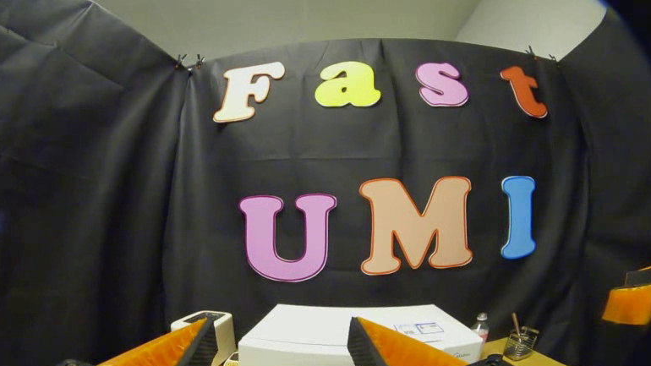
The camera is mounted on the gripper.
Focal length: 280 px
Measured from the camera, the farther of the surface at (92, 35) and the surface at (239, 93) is the surface at (239, 93).
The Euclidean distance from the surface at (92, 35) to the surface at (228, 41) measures 76.1cm.
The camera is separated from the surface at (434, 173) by 76.6cm.
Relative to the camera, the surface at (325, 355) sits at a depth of 30.7cm.
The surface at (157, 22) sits 96.9cm from the camera.
